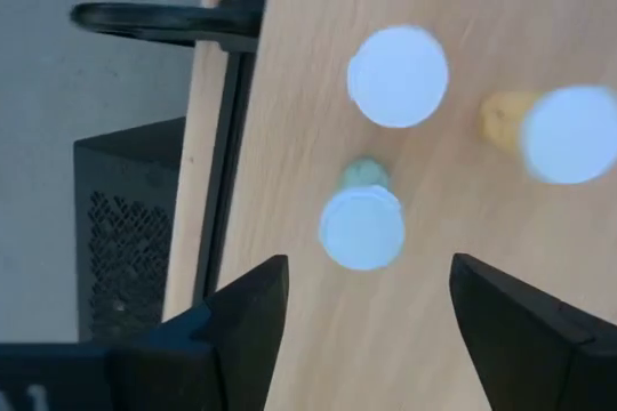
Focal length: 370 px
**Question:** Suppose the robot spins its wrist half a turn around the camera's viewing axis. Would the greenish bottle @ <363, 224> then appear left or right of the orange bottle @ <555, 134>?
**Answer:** right

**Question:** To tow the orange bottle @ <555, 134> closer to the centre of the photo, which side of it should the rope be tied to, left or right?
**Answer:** left

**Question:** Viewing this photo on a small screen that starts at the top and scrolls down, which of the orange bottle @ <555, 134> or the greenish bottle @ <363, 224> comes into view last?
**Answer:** the greenish bottle

